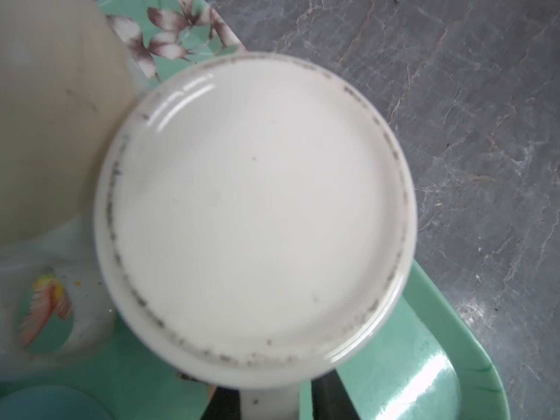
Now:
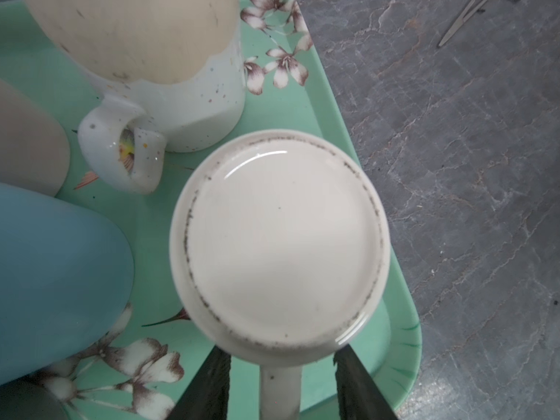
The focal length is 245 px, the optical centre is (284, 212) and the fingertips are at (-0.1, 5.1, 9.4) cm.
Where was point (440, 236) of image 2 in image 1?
[471, 230]
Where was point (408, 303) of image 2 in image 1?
[470, 340]
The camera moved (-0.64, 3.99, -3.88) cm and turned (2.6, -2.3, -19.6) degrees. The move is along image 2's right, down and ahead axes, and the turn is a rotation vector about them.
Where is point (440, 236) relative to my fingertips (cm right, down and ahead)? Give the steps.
Match in image 1: (471, 230)
Lens distortion: small
Without the rotation = (471, 230) rotated by (-2.6, 2.3, 19.6) degrees = (469, 308)
Disparity in y = 308 − 236 = 72 px
Pixels from centre = 308 − 212 = 96 px
Depth = (focal length × move down − pixels from centre × move ahead) ÷ disparity = (245 × 3.99 − 96 × (-3.88)) ÷ 72 = (977.55 − (-372.48)) ÷ 72 = 1350.03 ÷ 72 = 18.8 cm
Right of the camera = (x − centre x) × depth ÷ focal length = (440 − 284) × 18.8 ÷ 245 = 12.0 cm
Down from the camera = (y − centre y) × depth ÷ focal length = (236 − 212) × 18.8 ÷ 245 = 1.8 cm
Offset = (right, down, depth) − fingertips = (12.0, 1.8, 18.8) − (-0.1, 5.1, 9.4) = (12.1, -3.3, 9.4) cm
Between the fingers? no
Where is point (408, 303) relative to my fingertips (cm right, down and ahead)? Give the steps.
Match in image 1: (470, 340)
Lens distortion: small
Without the rotation = (470, 340) rotated by (-2.6, 2.3, 19.6) degrees = (432, 419)
Disparity in y = 419 − 303 = 116 px
Pixels from centre = 419 − 212 = 207 px
Depth = (focal length × move down − pixels from centre × move ahead) ÷ disparity = (245 × 3.99 − 207 × (-3.88)) ÷ 116 = (977.55 − (-803.16)) ÷ 116 = 1780.71 ÷ 116 = 15.4 cm
Right of the camera ≈ 7.9 cm
Down from the camera ≈ 5.3 cm
Offset = (right, down, depth) − fingertips = (7.9, 5.3, 15.4) − (-0.1, 5.1, 9.4) = (8.0, 0.2, 6.0) cm
Between the fingers? no
